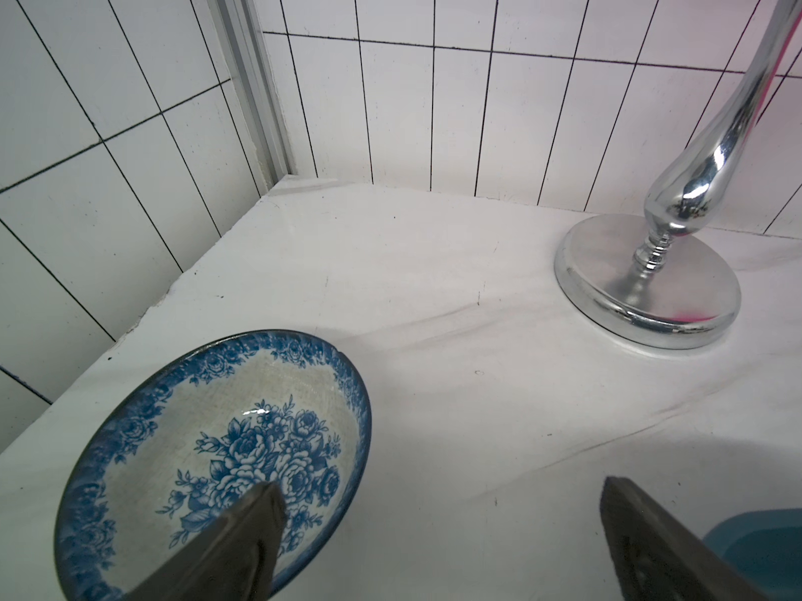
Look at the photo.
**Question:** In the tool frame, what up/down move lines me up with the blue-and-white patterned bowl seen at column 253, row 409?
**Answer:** You'd move 2.3 inches down.

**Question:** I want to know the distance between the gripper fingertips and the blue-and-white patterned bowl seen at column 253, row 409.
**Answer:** It's 5.9 inches.

